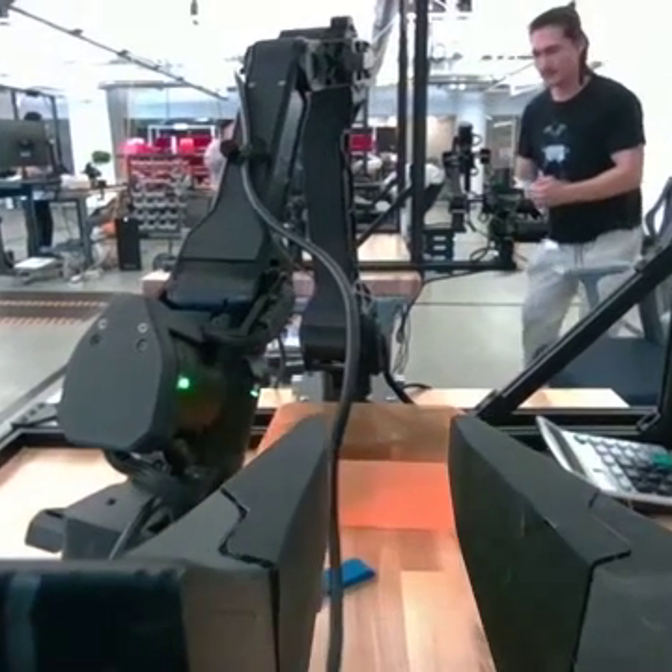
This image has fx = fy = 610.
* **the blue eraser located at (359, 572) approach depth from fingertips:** 28 cm
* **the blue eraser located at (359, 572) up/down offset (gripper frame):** 27 cm down
